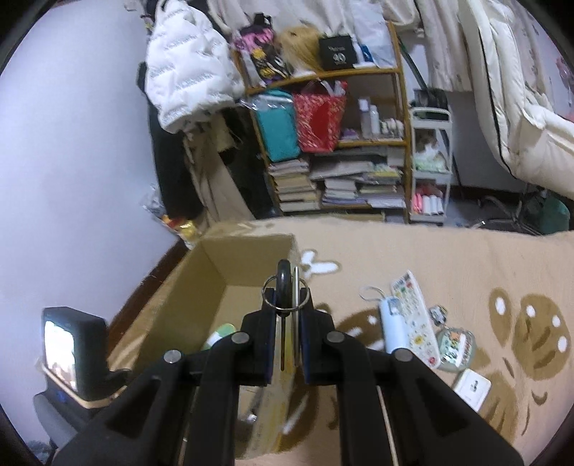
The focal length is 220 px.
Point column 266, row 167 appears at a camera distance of 41.7 in.
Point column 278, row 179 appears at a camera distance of 42.0 in.
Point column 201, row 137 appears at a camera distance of 35.1 in.
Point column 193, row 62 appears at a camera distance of 22.0 in.
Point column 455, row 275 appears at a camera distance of 11.0 in.
